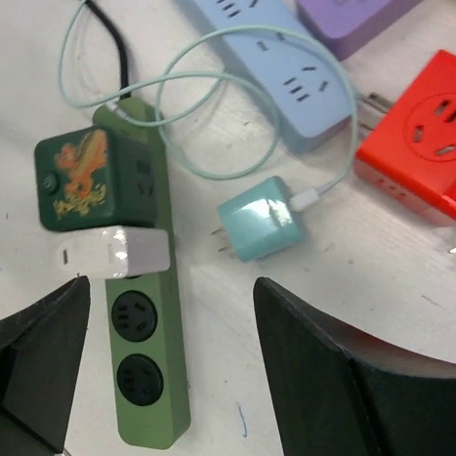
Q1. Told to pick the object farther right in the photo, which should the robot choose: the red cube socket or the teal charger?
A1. the red cube socket

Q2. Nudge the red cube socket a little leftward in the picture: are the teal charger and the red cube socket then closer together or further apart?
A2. closer together

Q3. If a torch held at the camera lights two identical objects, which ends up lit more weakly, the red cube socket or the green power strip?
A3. the green power strip

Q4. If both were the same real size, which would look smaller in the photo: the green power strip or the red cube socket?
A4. the green power strip

